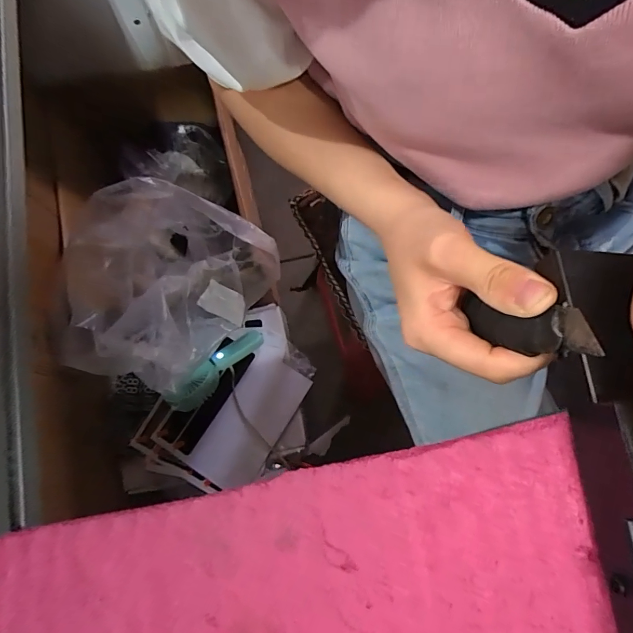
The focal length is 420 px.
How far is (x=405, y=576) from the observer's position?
0.152m

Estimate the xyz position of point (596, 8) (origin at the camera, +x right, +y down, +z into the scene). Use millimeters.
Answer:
(120, -132, 168)

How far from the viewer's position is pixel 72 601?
15.9 centimetres

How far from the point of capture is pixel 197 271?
656mm

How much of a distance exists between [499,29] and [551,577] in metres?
0.233

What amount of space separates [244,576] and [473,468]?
0.311 feet

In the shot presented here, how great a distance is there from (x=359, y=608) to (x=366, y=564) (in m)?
0.015

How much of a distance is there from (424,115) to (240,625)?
0.257 m

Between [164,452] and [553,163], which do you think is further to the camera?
[164,452]

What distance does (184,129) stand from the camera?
0.888 metres

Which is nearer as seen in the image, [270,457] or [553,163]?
[553,163]

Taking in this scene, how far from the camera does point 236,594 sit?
15.6 centimetres

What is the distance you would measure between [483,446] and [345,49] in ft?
0.672

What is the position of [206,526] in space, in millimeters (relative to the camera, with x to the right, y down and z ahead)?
(-42, 80, 164)

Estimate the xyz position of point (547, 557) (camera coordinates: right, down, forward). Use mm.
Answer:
(86, 89, 151)

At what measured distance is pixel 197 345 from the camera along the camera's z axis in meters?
0.655

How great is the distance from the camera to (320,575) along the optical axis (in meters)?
0.155

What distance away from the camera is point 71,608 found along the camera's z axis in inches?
6.22

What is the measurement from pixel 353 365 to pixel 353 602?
0.832m

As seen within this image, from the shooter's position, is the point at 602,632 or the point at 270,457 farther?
the point at 270,457

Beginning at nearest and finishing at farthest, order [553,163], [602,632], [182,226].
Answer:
[602,632] → [553,163] → [182,226]

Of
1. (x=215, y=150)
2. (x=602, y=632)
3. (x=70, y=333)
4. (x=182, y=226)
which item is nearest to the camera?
(x=602, y=632)

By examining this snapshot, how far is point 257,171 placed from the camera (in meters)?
1.016
